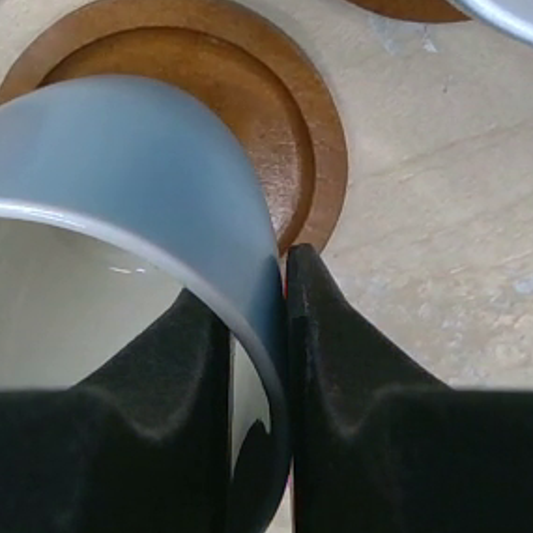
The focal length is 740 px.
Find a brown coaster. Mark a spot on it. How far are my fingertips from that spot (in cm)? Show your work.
Where the fingertips would meet: pixel (261, 256), depth ≈ 15.0 cm
Brown coaster: pixel (199, 42), depth ≈ 21.0 cm
Forward = object depth - fingertip depth = 21.0 - 15.0 = 6.0 cm
Right of the fingertips ≈ -1.8 cm
Down from the fingertips ≈ -5.5 cm
Total distance = √(forward² + right² + down²) = √(6.0² + (-1.8)² + (-5.5)²) = 8.3 cm
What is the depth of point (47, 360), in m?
0.167
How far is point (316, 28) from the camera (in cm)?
21.8
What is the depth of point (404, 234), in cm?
24.6
